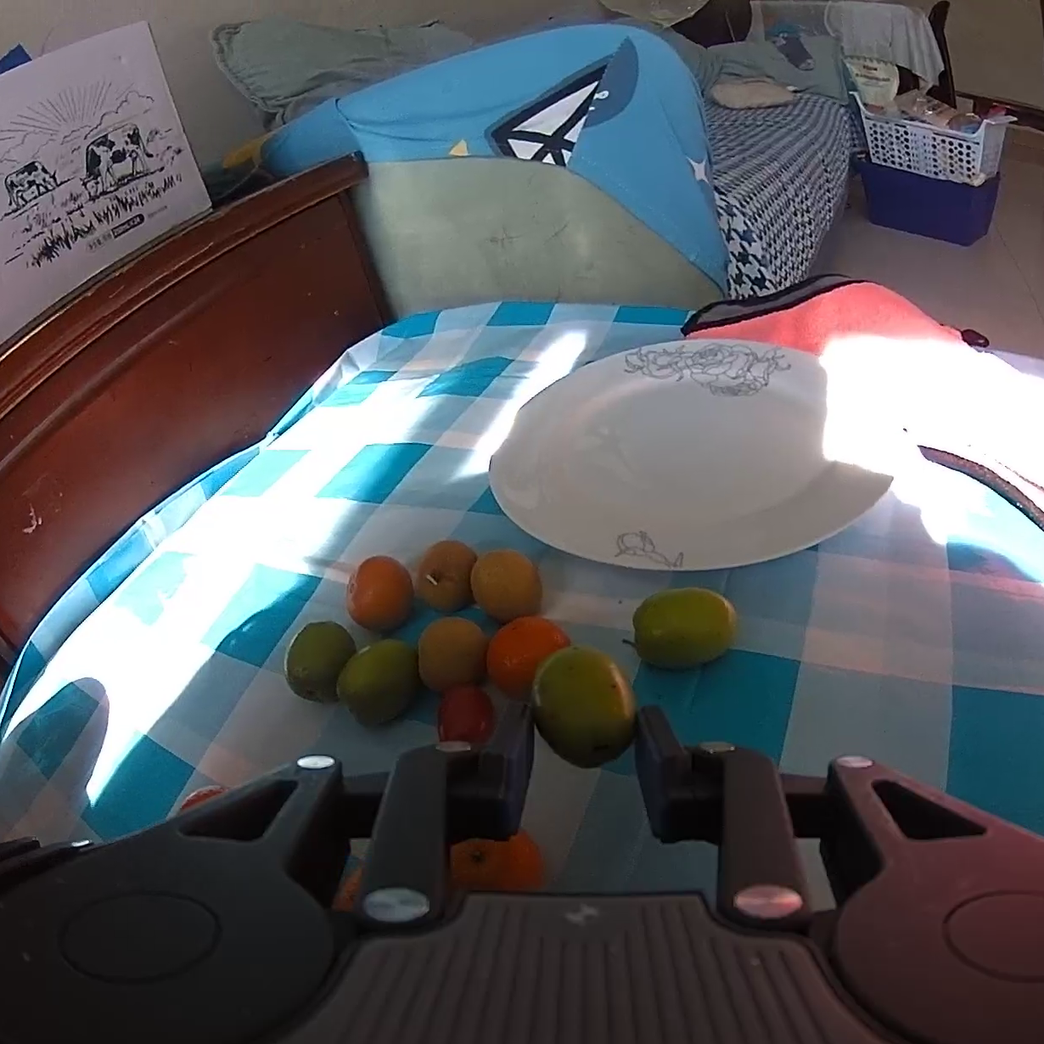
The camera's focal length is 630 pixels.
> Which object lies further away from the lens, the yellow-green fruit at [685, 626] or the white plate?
white plate
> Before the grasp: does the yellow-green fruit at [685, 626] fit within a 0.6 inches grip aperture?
No.
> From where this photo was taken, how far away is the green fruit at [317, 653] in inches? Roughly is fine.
9
